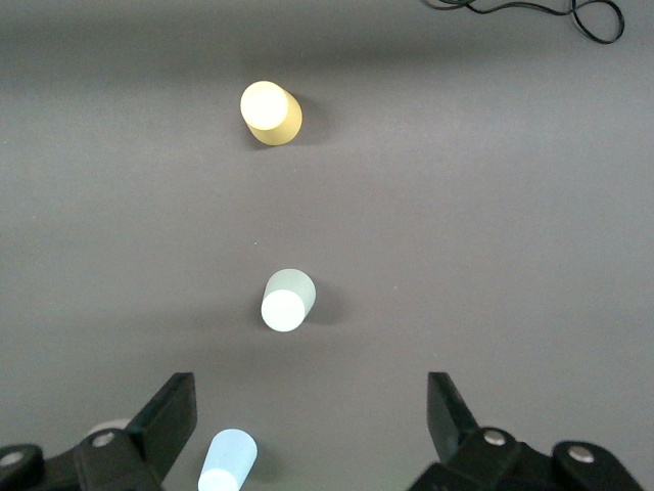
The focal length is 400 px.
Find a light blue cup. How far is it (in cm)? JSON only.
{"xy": [227, 460], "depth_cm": 56.5}
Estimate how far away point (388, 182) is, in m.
0.566
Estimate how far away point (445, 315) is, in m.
0.594
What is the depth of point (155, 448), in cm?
11.9
